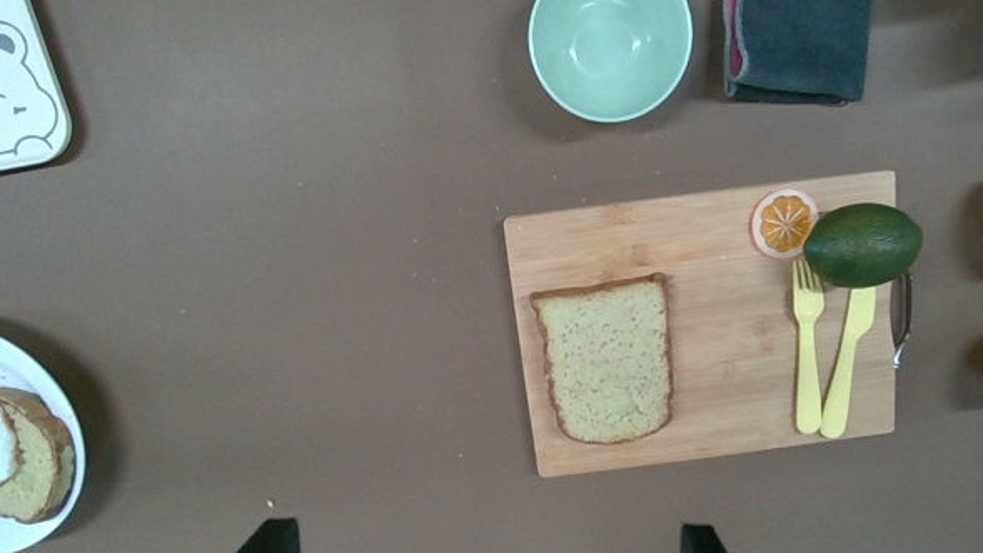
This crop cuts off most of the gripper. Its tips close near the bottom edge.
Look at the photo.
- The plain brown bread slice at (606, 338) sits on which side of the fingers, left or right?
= right
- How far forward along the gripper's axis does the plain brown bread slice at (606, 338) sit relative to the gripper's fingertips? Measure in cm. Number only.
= 38.7
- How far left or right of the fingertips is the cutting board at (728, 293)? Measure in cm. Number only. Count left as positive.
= -17.8
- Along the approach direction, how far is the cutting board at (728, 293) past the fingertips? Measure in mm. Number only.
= 395
